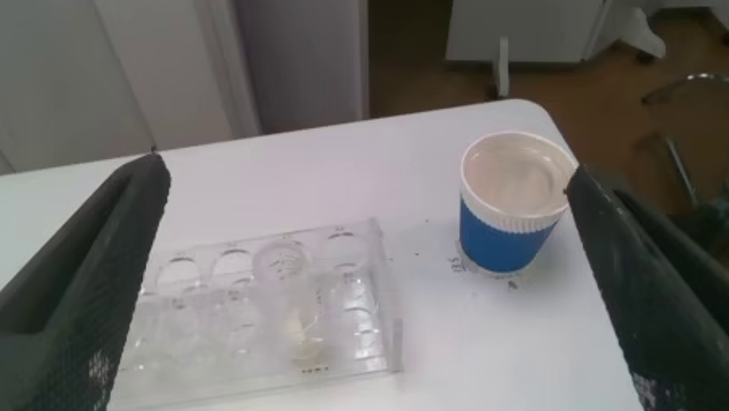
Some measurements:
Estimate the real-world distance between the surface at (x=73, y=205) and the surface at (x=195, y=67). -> 63.8 cm.
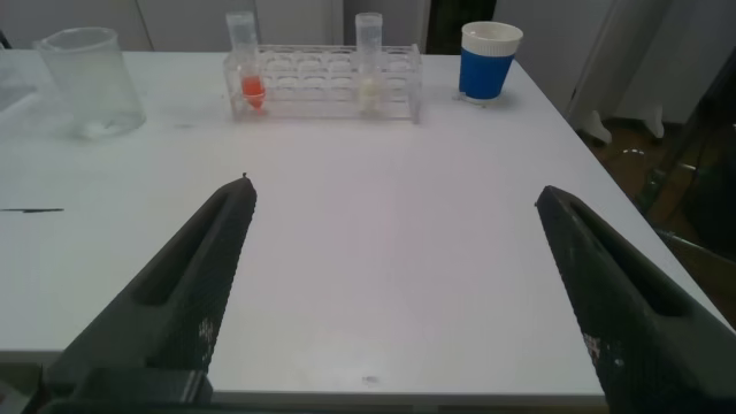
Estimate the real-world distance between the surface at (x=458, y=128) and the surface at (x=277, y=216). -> 25.8 cm.
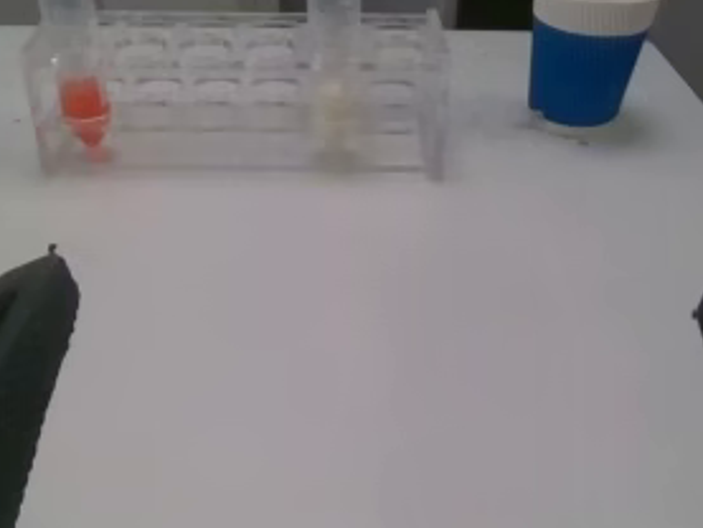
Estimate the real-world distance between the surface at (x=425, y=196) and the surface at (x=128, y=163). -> 18.0 cm.
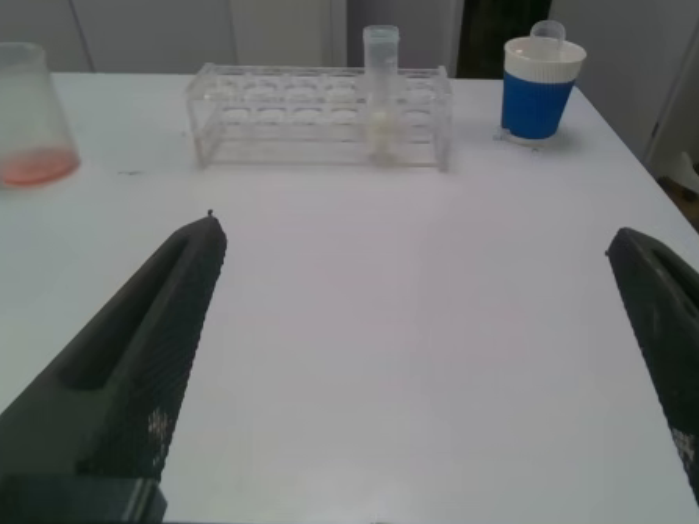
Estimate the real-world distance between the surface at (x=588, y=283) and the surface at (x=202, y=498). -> 28.4 cm.
